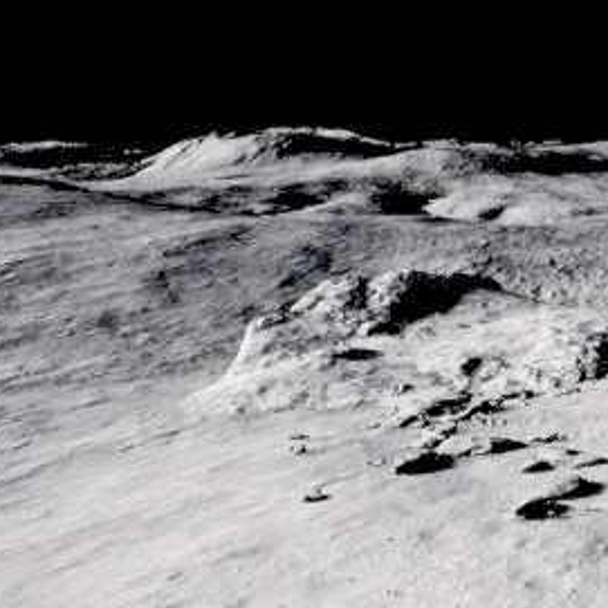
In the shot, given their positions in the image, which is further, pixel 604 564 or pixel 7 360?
pixel 7 360

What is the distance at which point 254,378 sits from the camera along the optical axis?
3445 cm

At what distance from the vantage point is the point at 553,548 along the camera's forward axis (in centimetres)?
1017

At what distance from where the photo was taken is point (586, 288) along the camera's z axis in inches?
2425

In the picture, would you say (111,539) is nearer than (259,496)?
Yes

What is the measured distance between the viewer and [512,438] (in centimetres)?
1770

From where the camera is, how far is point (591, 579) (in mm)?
8932

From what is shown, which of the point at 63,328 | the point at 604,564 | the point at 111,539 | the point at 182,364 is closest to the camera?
the point at 604,564

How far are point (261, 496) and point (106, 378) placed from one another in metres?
29.3

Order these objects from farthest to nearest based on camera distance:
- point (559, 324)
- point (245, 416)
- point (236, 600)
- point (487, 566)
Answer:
1. point (559, 324)
2. point (245, 416)
3. point (236, 600)
4. point (487, 566)

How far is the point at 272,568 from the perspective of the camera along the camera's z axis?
38.4ft

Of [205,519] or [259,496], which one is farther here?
[259,496]

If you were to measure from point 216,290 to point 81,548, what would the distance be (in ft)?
187

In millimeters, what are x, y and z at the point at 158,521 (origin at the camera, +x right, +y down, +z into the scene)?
(-3061, 4701, 15927)

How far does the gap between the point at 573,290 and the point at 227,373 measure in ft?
114

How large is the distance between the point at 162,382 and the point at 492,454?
92.2ft

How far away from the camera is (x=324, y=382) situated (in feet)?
105

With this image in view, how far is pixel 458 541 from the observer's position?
36.7 ft

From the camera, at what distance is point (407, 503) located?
13.8 meters

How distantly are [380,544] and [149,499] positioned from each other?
8152 mm

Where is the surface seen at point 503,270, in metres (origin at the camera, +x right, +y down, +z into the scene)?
(20.73, -3.36, 72.10)

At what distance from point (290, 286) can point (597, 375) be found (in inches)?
1877

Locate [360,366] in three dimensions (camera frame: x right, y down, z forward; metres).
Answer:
(2.74, 2.95, 33.29)
